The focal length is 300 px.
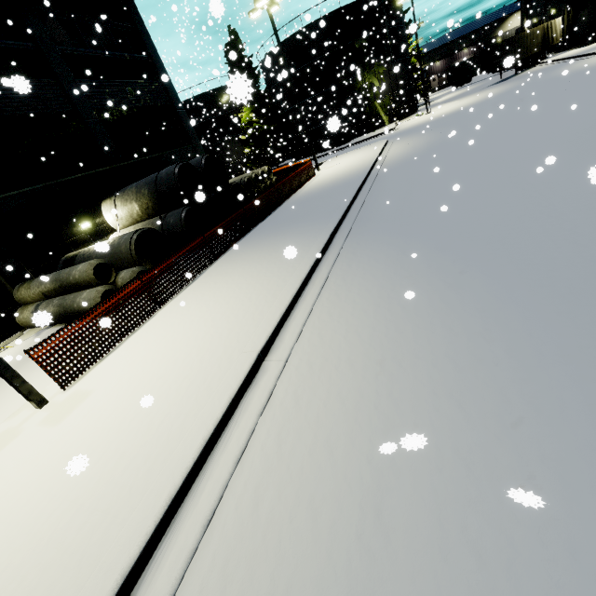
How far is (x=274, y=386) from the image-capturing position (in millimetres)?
4328

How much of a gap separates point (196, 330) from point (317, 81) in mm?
38030

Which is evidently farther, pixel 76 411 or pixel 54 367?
pixel 54 367

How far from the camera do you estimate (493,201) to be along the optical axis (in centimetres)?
717

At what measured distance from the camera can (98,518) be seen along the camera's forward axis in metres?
3.21

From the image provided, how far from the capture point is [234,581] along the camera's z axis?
251cm

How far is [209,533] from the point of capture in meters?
2.93

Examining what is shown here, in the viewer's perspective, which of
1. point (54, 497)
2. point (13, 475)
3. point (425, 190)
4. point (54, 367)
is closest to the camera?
point (54, 497)

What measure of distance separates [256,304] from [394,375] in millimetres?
3416

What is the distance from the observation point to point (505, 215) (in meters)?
6.34

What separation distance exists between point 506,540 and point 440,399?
1.28 m

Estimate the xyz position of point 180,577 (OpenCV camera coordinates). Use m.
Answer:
(-1.04, 2.48, 2.64)

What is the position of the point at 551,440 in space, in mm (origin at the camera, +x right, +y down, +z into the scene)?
(2174, 1225, 2553)

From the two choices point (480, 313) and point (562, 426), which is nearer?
point (562, 426)

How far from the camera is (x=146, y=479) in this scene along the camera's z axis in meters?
3.44

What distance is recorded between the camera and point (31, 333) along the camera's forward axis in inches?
471

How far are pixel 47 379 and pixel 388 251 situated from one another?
29.1ft

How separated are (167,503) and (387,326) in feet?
11.7

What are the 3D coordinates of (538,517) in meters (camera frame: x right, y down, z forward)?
(1.77, 1.61, 2.19)

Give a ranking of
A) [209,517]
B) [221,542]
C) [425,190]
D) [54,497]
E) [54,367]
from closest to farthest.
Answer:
[221,542]
[209,517]
[54,497]
[54,367]
[425,190]

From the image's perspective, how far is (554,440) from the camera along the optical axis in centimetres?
255

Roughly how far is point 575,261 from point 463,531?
4204 mm
